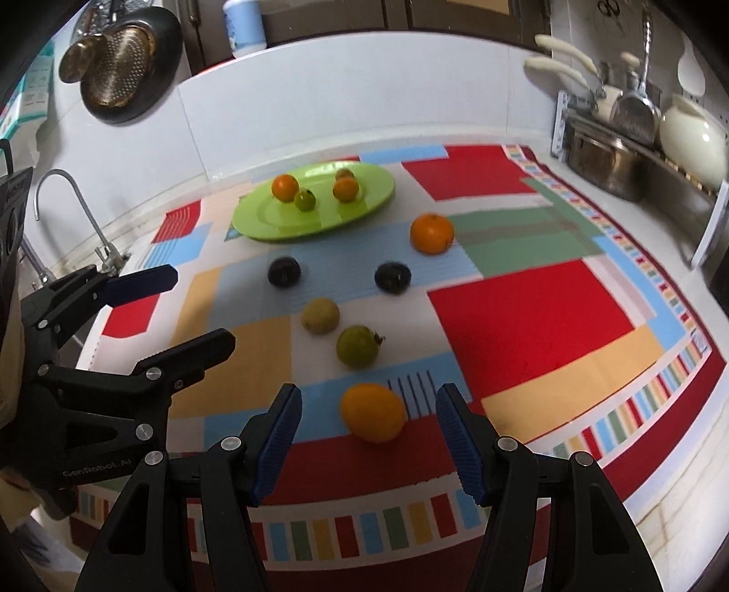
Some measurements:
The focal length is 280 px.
Measured from the camera, pixel <304, 120> is 377 mm away.
Measured from the camera, pixel <245, 143> is 381 mm away.
Measured from the camera, pixel <431, 381> is 174 mm away.
Measured from the camera, pixel <329, 406> is 170 mm away.
Measured from the camera, pixel <231, 382> is 188 mm away.
Measured from the camera, pixel <377, 552> is 108 mm away.
The distance separating pixel <329, 406> and pixel <350, 107> is roughly 451 mm.
In the real scene, pixel <377, 552> and pixel <245, 143> are separated by 542 mm, point to point.
